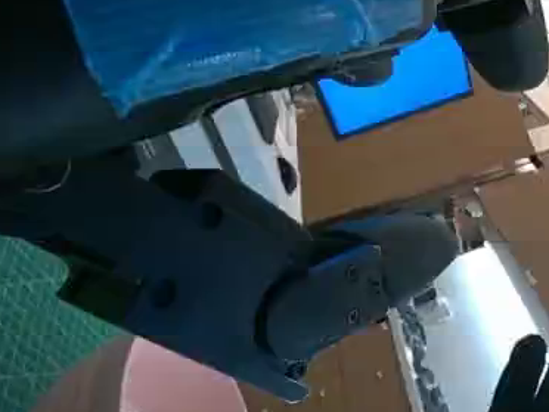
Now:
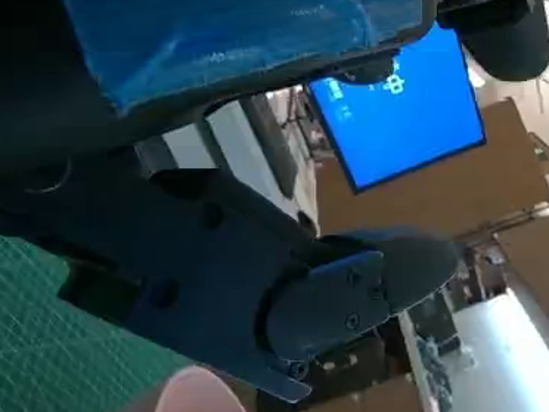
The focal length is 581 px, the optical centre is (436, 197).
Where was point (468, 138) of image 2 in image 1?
[454, 88]
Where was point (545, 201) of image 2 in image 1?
[526, 157]
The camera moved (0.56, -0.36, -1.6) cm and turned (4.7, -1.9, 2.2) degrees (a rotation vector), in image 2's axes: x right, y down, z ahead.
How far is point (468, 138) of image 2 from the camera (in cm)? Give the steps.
Match in image 1: (454, 88)
Lens distortion: small
Corrected for the turn = (454, 88) rotated by (-4.7, 1.9, -2.2) degrees = (470, 136)
Disparity in x = 470 − 468 = 2 px, too small to triangulate
Estimated depth ≈ 145.8 cm
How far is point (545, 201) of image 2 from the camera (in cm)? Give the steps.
Match in image 1: (526, 157)
Lens distortion: small
Corrected for the turn = (526, 157) rotated by (-4.7, 1.9, -2.2) degrees = (545, 201)
Disparity in x = 545 − 545 = 0 px, too small to triangulate
Estimated depth ≈ 402.4 cm
